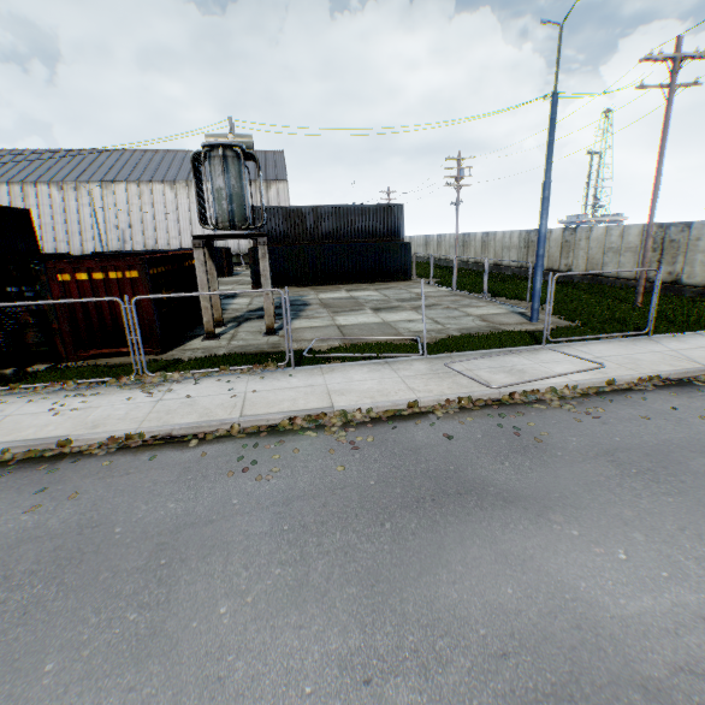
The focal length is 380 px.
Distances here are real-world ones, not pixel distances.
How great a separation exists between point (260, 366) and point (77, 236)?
170ft

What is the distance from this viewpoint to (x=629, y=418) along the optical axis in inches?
293

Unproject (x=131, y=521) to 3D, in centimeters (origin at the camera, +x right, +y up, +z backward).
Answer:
(-294, -225, -520)

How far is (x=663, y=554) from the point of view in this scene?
170 inches

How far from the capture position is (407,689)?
124 inches

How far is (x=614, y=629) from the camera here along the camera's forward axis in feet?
11.6

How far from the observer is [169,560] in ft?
14.9

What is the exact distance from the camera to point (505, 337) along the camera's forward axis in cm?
1265

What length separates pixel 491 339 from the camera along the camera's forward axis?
41.1ft

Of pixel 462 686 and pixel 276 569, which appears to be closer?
pixel 462 686

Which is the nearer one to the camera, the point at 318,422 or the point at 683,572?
the point at 683,572

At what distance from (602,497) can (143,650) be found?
5635 mm

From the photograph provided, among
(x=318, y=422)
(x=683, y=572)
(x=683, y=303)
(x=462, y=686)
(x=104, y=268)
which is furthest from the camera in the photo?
(x=683, y=303)

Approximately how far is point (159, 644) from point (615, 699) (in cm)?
387

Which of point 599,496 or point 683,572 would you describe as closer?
point 683,572

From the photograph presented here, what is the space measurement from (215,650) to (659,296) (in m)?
22.3

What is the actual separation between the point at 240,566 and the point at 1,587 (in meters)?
2.55

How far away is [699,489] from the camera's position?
17.6ft

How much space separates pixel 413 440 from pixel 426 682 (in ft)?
12.9

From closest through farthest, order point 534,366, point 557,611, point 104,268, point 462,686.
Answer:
1. point 462,686
2. point 557,611
3. point 534,366
4. point 104,268

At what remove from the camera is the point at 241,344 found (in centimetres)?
1316

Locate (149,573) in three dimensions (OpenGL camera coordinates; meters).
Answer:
(-2.27, -2.47, -4.37)

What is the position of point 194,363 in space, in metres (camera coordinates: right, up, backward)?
(-4.63, -0.33, -11.35)
